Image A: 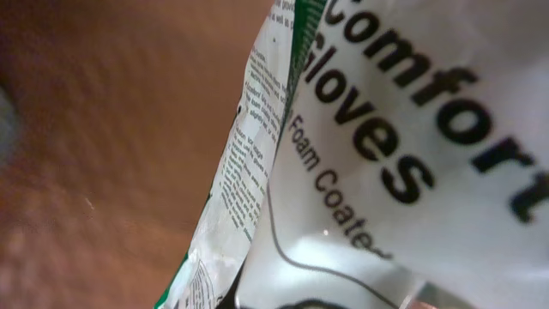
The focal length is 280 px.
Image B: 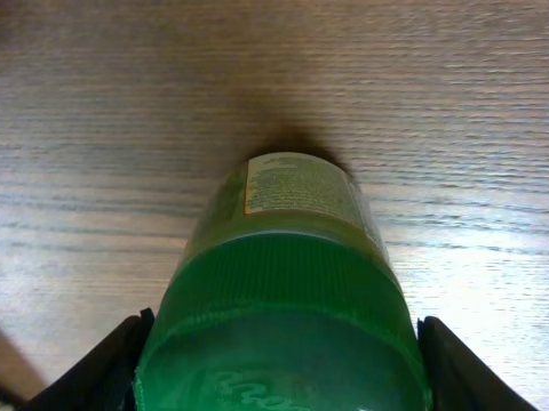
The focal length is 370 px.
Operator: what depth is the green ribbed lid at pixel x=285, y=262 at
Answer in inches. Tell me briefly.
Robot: That's 3.1 in.
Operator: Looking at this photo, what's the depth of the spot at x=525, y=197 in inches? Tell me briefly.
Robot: 5.7 in, roughly.
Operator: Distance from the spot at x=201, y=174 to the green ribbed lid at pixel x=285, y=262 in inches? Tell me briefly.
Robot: Around 3.1 in, point to point.
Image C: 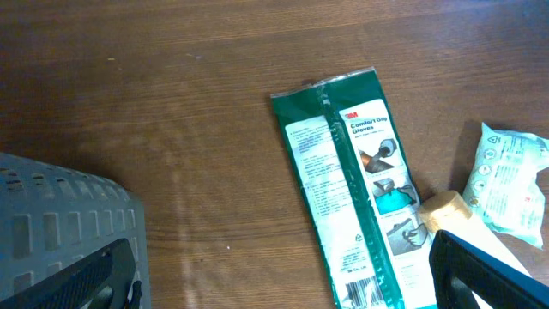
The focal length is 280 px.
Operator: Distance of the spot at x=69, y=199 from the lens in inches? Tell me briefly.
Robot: Roughly 8.6 in from the viewpoint.
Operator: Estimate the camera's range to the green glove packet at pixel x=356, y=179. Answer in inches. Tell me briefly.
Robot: Its depth is about 13.1 in.
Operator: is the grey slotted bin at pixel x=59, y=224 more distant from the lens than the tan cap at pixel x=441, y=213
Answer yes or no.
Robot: no
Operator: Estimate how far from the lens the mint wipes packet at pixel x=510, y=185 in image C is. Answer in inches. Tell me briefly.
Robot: Around 11.8 in.
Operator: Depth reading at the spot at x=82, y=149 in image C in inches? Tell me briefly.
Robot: 14.9 in.
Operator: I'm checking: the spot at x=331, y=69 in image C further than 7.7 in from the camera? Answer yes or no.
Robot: yes
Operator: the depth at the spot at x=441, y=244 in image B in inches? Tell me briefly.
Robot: That's 6.2 in.
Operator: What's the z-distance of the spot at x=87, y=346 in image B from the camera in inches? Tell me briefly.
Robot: Roughly 7.7 in from the viewpoint.
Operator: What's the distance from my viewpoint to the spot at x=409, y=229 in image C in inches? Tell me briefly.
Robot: I'd say 12.6 in.
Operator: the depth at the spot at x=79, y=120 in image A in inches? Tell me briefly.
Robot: I'd estimate 13.9 in.
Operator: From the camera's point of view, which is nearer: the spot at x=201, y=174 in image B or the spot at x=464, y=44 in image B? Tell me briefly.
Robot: That's the spot at x=464, y=44 in image B.
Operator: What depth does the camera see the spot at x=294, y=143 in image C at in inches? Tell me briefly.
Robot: It's roughly 13.7 in from the lens.
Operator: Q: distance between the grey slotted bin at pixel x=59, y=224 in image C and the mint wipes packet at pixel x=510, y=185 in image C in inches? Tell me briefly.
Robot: ~16.8 in
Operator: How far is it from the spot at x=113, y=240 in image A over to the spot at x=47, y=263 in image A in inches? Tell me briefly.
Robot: About 2.7 in, straight-line.
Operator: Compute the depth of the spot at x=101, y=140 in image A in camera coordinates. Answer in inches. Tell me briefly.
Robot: The depth is 13.9 in.
